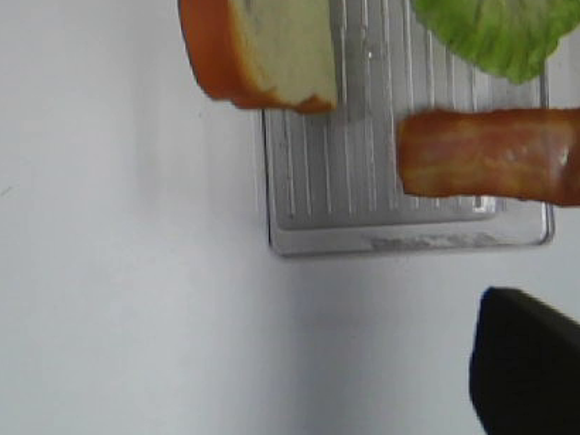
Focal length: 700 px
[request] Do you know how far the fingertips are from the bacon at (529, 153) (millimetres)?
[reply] I estimate 269 millimetres.
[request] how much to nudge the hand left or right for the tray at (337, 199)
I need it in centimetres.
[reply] Just about 7.9 centimetres to the right.
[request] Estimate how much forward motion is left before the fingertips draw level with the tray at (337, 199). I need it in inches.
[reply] 9.5 inches from the fingertips.
